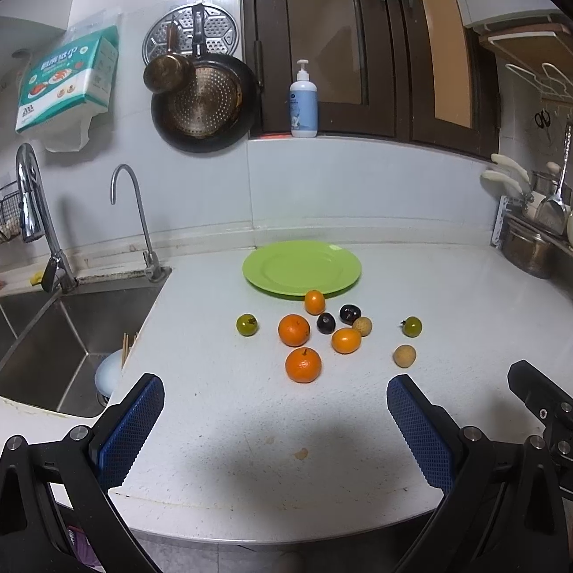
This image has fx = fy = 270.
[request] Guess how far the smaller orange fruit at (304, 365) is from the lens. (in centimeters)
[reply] 27.6 cm
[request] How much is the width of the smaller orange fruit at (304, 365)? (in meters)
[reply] 0.039 m
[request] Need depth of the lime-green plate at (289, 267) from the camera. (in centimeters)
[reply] 50.8 cm
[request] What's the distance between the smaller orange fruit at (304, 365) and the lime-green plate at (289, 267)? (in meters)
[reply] 0.266 m
